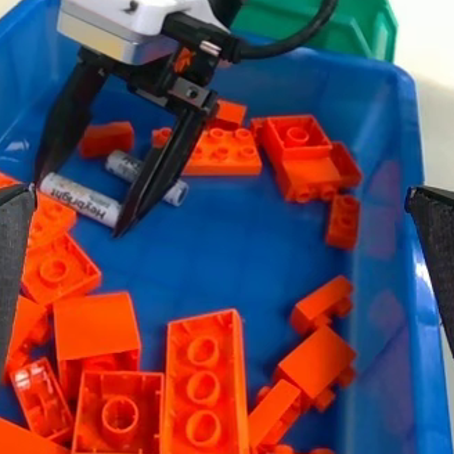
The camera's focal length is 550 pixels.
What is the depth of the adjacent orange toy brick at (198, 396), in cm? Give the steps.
True span ≈ 3.0 cm
Edges: (165, 398), (245, 394)
Span in the image = √((245 - 165)² + (398 - 394)²) = 80 px
Distance = focal length · true span / span in the image = 550 · 3.0 / 80 = 20.6 cm
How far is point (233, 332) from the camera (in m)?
0.211
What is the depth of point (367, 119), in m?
0.322
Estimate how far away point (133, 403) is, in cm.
19.7
